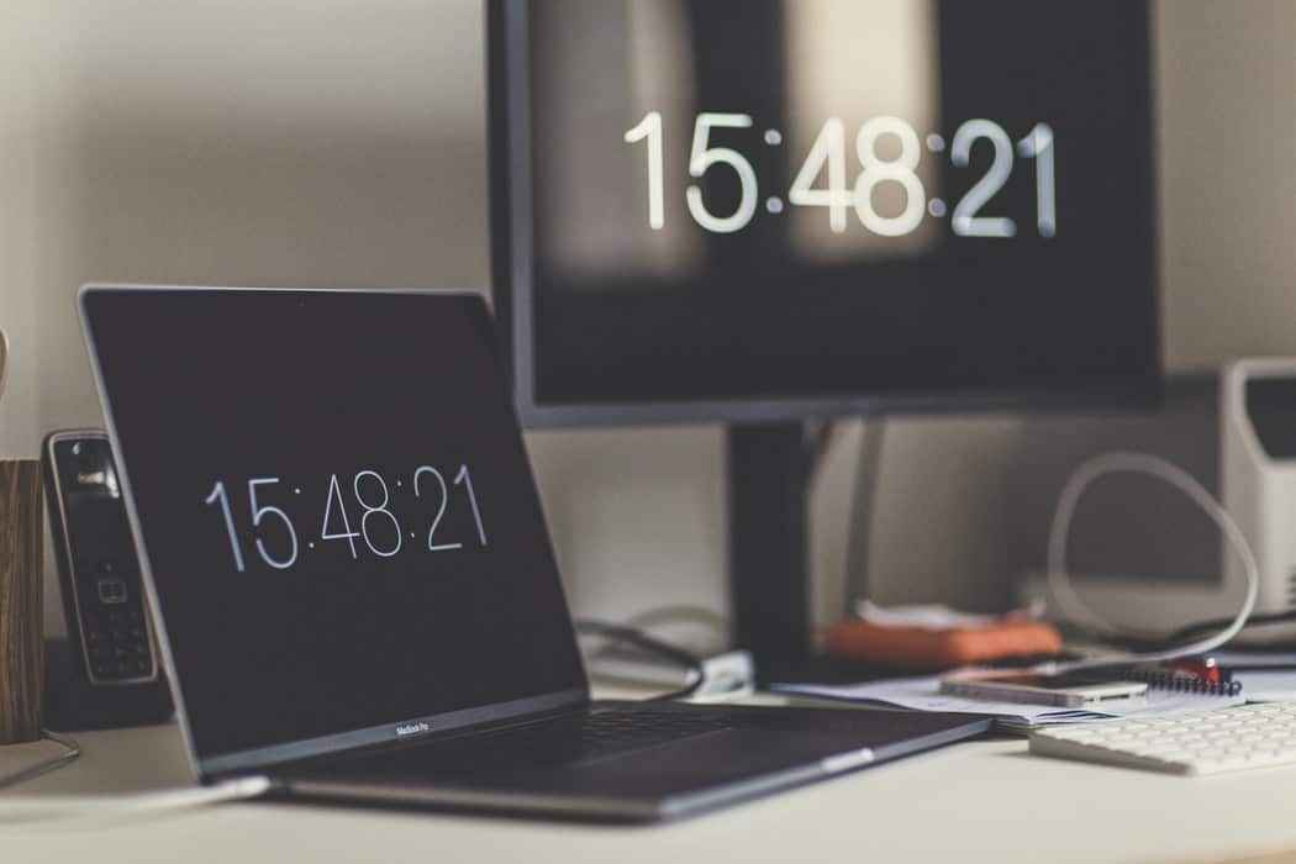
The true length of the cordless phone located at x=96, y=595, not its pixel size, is 0.16m.
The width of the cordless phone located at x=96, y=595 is 0.04m.
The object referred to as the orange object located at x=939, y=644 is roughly 0.14m long.
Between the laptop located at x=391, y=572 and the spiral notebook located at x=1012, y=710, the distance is 0.32m.
